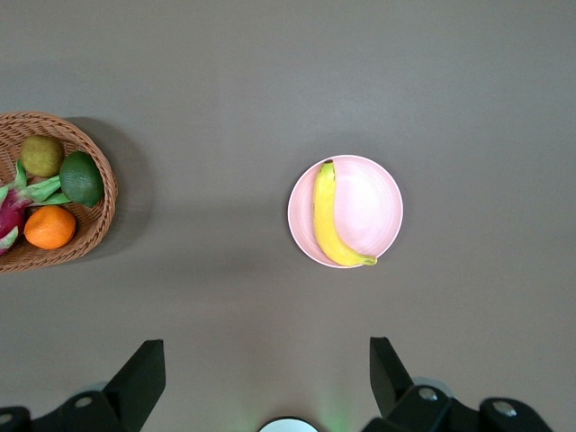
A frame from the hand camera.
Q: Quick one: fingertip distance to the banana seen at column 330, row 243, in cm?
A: 44.2
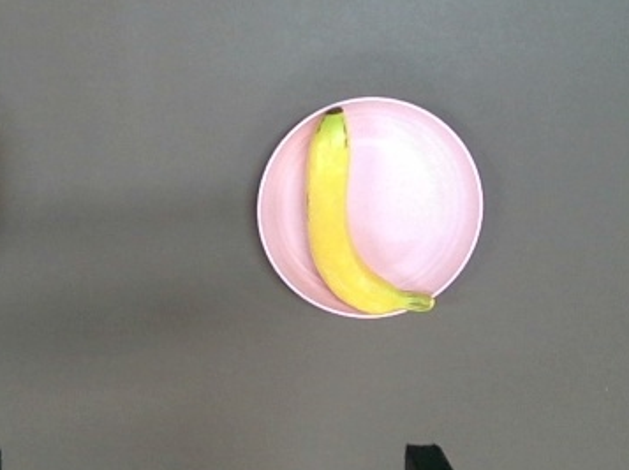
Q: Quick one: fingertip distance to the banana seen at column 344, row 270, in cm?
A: 44.7
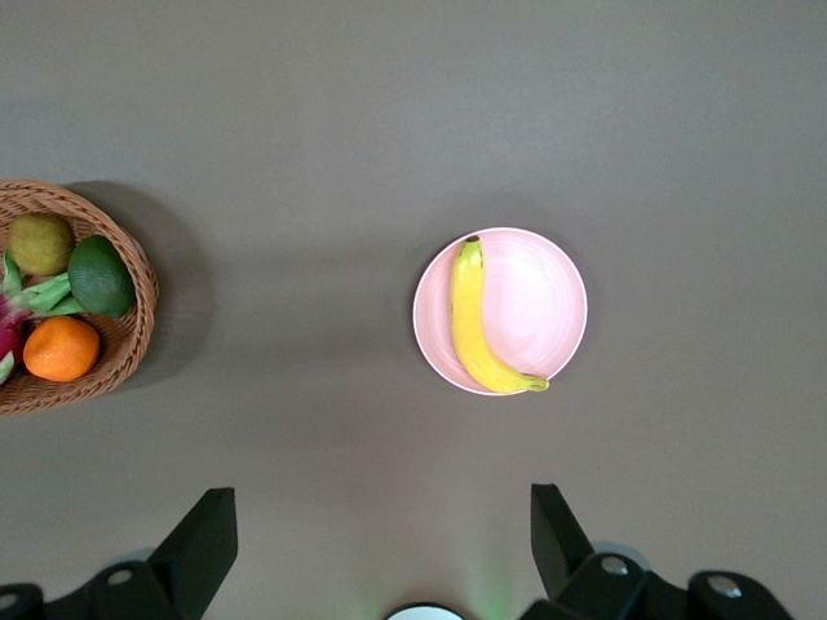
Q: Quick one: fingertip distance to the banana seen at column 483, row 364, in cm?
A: 42.0
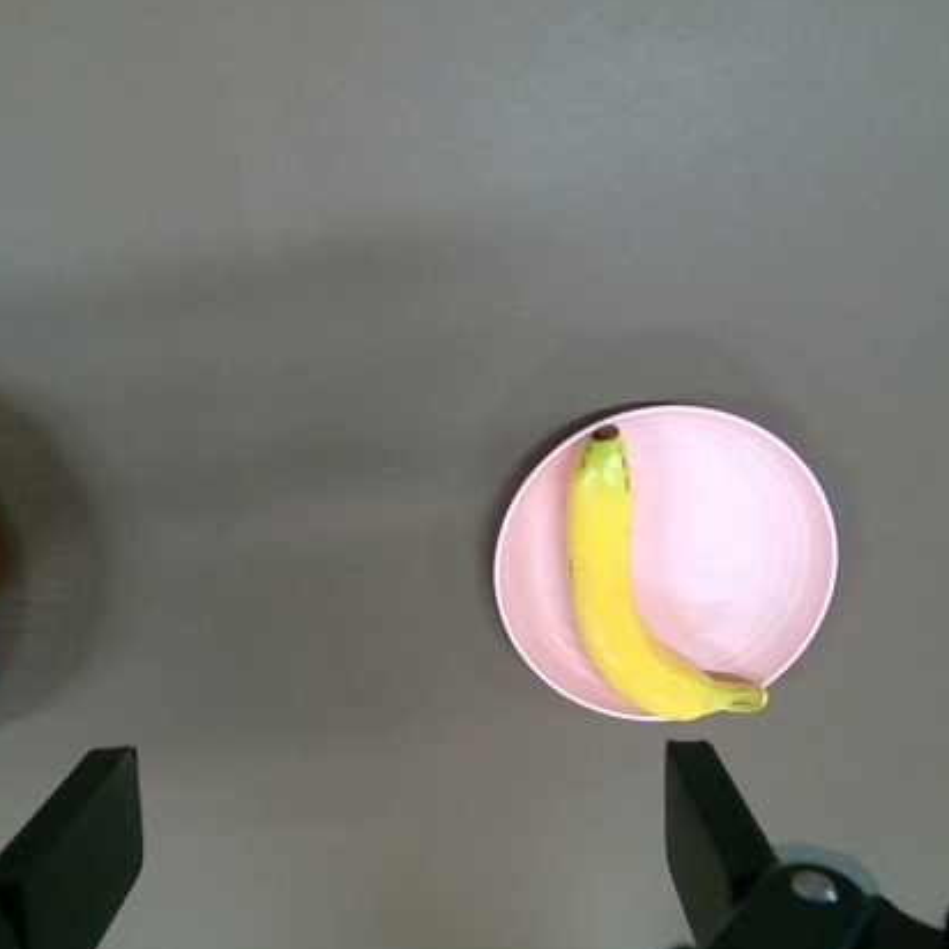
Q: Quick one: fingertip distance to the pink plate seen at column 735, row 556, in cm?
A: 41.1
